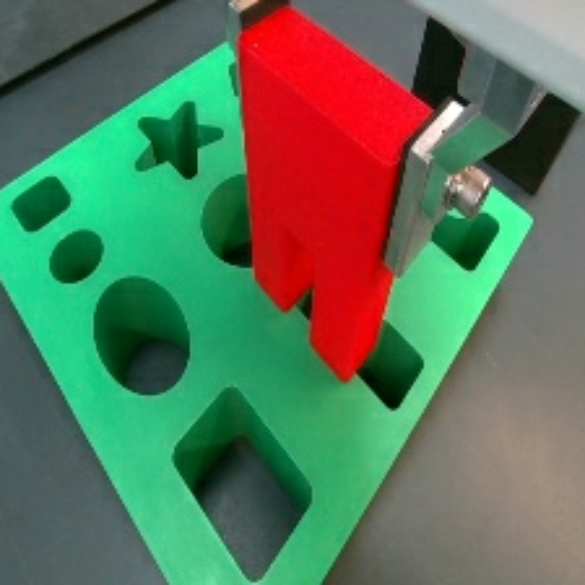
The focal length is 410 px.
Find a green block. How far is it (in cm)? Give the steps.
Location: (115, 243)
Opposite edges: (2, 193), (410, 432)
Span in the image = √((410 − 2)² + (432 − 193)²) = 473 px
Real span ≈ 24.1 cm
Depth = focal length × real span ÷ span in the image = 410 × 24.1 ÷ 473 = 20.9 cm
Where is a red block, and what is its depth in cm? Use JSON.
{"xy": [326, 133], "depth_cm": 11.8}
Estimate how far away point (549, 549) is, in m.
0.202
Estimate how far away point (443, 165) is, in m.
0.103
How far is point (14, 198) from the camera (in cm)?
22.9
